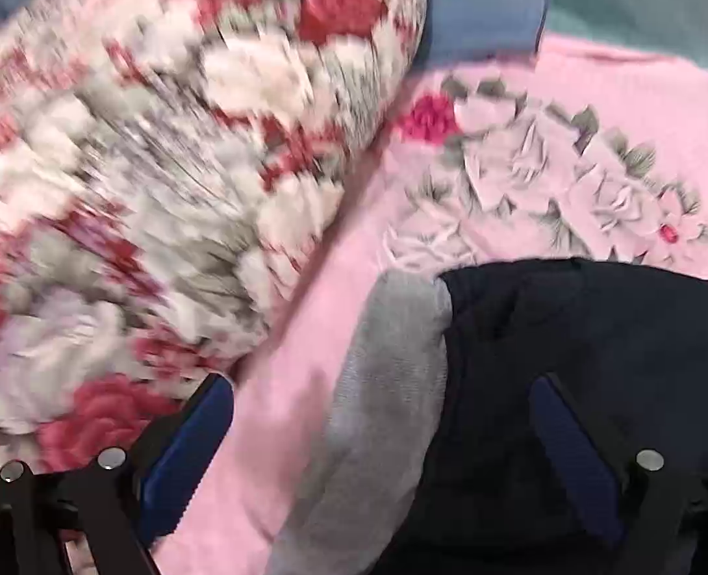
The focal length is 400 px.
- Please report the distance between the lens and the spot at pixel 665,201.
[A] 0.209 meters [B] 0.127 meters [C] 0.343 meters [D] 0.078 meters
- [A]
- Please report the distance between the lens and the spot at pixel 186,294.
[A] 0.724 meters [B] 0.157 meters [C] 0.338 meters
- [B]
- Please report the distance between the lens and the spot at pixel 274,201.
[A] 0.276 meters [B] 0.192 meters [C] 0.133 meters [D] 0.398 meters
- [B]
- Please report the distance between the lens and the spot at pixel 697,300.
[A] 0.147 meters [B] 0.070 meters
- [A]
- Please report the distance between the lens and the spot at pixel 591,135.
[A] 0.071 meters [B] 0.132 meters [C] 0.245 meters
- [C]
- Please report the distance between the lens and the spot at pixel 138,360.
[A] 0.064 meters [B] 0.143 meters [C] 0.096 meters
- [B]
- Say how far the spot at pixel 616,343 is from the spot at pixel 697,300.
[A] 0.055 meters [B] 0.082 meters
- [A]
